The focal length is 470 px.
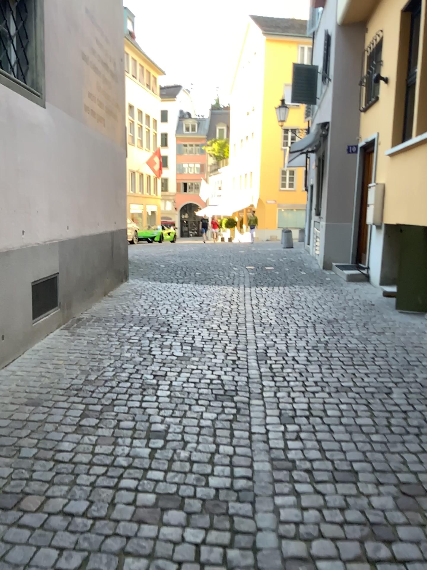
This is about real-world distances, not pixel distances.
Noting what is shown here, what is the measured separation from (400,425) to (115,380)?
1960mm

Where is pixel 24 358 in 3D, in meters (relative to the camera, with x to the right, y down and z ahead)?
(-1.55, 0.66, 3.89)

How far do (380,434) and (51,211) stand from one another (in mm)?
3352

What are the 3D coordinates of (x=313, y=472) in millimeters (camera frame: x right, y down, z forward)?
(503, 963, 2354)

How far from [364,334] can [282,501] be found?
3.08 m

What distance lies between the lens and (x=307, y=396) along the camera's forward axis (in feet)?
10.9

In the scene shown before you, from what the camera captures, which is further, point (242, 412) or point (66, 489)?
point (242, 412)

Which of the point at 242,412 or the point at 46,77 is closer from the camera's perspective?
the point at 242,412

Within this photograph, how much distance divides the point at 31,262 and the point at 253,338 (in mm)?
2232

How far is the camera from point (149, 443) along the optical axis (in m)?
2.59

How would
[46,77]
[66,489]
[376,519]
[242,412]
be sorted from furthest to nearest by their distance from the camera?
[46,77] → [242,412] → [66,489] → [376,519]

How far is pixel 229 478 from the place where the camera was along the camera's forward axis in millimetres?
2285

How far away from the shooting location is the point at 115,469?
2.30m

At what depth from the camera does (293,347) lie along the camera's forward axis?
4484 millimetres

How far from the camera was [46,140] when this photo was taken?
4211mm

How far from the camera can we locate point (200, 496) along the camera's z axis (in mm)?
2119

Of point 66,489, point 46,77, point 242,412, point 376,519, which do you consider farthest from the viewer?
point 46,77

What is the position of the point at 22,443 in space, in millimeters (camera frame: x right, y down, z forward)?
(-1009, 870, 2502)

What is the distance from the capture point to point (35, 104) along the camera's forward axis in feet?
12.8

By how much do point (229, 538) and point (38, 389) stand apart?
6.22 feet

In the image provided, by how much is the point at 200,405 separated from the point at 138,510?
116cm

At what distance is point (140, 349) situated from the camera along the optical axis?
14.1ft
